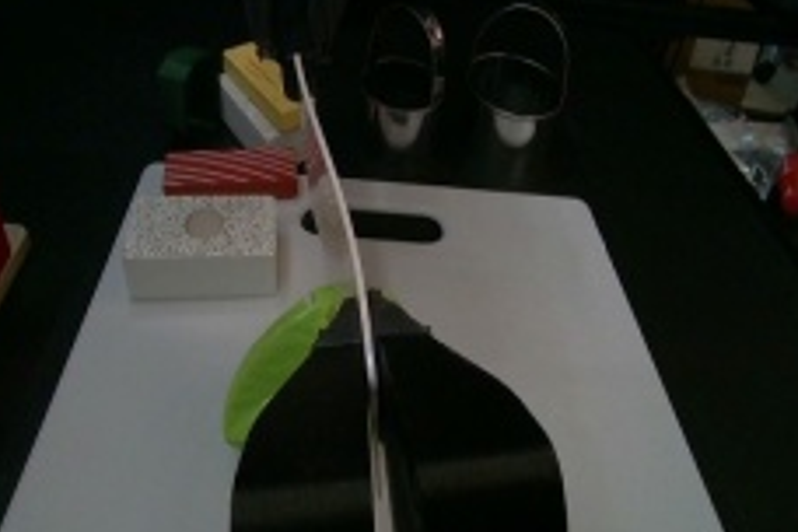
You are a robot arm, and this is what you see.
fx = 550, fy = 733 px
**How long is the small white block seen at (176, 246) physically?
A. 2.3 centimetres B. 7.6 centimetres C. 1.2 centimetres D. 4.2 centimetres**
B

**Could you estimate how far the small white block seen at (176, 246) is from the camera?
A. 27.9 centimetres B. 56.0 centimetres**
A

